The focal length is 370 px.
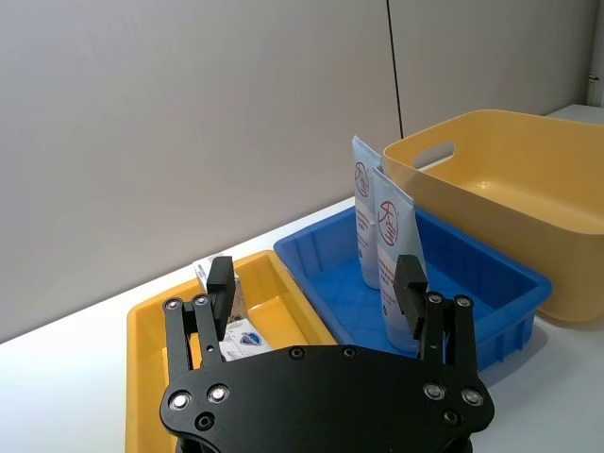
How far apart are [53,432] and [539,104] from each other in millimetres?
906

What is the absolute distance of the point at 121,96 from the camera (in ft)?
1.509

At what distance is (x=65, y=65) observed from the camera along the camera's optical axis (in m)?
0.422

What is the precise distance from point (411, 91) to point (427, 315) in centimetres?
52.5

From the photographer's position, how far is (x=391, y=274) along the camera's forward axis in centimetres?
32.0

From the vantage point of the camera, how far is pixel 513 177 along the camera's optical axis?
492 millimetres

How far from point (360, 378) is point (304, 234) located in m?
0.357

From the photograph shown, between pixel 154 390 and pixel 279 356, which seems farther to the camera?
pixel 154 390

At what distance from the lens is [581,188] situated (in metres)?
0.421

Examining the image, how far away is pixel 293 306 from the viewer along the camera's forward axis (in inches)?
16.05

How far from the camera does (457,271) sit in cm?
40.8

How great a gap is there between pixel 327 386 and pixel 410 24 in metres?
0.566

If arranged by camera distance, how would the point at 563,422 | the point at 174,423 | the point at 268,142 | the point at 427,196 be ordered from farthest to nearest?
the point at 268,142 → the point at 427,196 → the point at 563,422 → the point at 174,423

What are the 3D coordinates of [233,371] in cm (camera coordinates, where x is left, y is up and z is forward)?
(2.0, -4.3, 11.1)

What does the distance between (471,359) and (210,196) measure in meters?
0.490

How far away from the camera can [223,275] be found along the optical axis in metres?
0.164

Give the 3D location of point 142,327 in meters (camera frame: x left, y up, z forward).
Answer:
(0.177, -0.111, 0.410)

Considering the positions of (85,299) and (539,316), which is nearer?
(539,316)

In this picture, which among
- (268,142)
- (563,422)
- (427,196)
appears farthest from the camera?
(268,142)

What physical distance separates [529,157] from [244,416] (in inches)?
19.31

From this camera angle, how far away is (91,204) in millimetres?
491

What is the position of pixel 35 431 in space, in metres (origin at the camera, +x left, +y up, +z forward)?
(0.271, -0.208, 0.375)

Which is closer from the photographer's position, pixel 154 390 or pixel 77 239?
pixel 154 390
